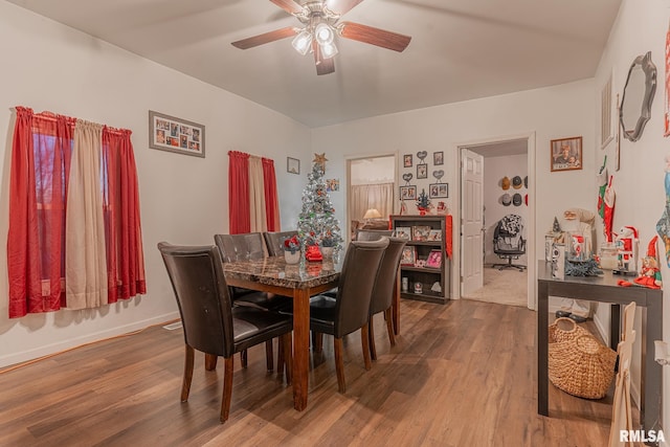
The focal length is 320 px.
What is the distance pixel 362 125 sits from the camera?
5227mm

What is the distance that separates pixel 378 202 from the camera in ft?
29.4

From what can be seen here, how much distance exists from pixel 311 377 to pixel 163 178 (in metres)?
2.57

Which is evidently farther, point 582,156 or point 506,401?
point 582,156

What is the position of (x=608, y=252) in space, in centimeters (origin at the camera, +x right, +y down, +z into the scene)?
(172, 18, 203)

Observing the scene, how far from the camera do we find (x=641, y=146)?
1.88 m

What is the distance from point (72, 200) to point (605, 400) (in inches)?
160

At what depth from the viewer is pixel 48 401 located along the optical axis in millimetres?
1977

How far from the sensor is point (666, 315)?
1496 millimetres

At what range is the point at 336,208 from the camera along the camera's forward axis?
216 inches

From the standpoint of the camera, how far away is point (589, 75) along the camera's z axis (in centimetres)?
358

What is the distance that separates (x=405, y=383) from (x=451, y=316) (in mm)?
1722

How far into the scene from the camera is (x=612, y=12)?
2465 millimetres

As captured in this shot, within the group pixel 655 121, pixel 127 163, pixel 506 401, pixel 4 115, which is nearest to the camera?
pixel 655 121

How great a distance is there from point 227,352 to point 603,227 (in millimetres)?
3354

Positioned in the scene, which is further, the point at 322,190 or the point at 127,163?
the point at 322,190

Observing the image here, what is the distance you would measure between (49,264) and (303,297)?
86.6 inches

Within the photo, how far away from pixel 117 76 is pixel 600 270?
4144 mm

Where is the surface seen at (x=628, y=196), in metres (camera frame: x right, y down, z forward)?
(1.94, -0.18, 2.14)

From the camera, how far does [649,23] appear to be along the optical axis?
5.79 feet

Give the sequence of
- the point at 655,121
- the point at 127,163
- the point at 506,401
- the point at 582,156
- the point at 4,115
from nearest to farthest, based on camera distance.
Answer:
1. the point at 655,121
2. the point at 506,401
3. the point at 4,115
4. the point at 127,163
5. the point at 582,156

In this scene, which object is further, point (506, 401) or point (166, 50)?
point (166, 50)

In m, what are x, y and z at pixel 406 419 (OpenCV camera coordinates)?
(0.40, 1.08, 1.79)
